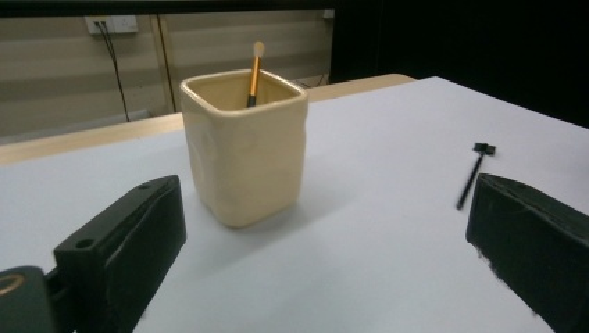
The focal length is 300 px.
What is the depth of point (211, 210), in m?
0.26
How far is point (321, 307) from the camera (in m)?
0.21
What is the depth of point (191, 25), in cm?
134.9
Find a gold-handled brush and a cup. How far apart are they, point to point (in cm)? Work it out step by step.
Gold-handled brush: at (253, 72), depth ≈ 26.7 cm
Cup: at (246, 147), depth ≈ 21.2 cm
Offset in the image plane ≈ 7.0 cm
Depth offset = 26.7 - 21.2 = 5.5 cm
Total distance = sqrt(offset in the image plane^2 + depth offset^2) = sqrt(7.0^2 + 5.5^2) = 8.9 cm
